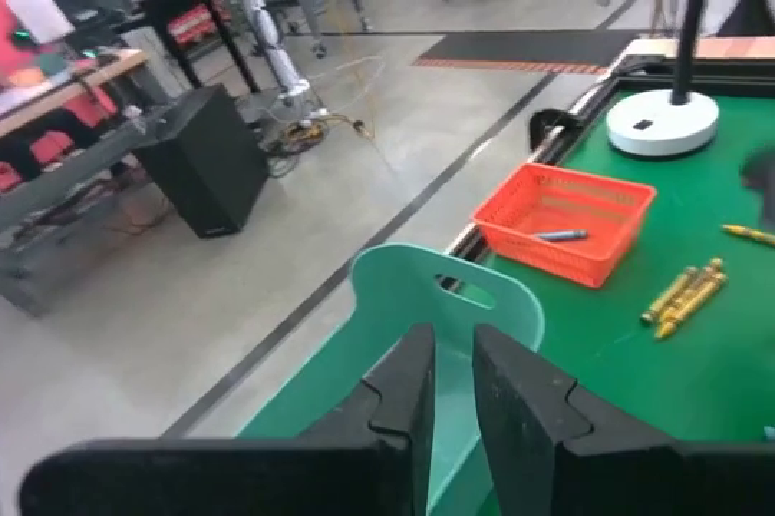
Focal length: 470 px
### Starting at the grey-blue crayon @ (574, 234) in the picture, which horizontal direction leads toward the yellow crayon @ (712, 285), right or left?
Right

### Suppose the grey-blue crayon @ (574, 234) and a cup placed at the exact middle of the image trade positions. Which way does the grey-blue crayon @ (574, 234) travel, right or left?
Left

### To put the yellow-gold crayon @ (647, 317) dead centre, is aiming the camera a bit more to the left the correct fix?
No

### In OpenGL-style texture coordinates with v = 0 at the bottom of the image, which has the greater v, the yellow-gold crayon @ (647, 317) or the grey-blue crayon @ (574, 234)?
The grey-blue crayon

